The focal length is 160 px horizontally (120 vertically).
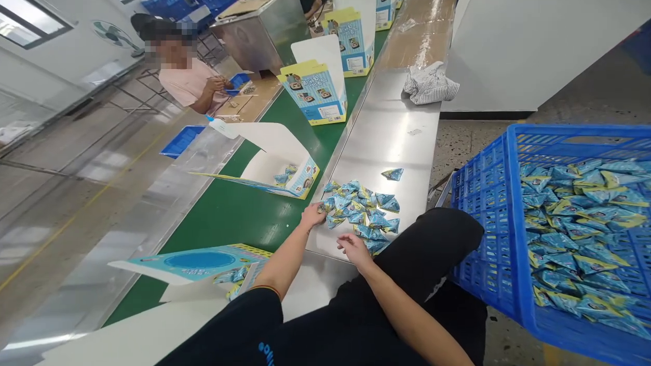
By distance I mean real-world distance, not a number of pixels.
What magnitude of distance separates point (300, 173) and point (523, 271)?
2.104 ft

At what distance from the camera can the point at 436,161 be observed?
1389 millimetres

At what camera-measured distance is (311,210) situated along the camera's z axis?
0.574 meters

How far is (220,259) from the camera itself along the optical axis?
43.5 cm

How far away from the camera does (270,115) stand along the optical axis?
1110 millimetres

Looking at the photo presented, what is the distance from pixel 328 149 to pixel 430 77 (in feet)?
2.100

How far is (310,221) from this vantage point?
1.704 feet

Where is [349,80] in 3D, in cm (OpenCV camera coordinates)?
(15.2, -84.9, 101.8)

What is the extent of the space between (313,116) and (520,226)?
92.6 centimetres

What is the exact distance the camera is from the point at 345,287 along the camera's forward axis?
1.482 ft

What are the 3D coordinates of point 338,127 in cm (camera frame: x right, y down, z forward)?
(7.1, -40.1, 88.2)

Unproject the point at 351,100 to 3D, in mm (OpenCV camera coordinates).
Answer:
(156, -645, 961)

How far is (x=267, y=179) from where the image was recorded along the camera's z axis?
762 millimetres

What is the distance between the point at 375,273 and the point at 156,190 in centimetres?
138.6

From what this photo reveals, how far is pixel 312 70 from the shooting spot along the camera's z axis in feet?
1.983

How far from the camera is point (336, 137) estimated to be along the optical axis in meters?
0.866
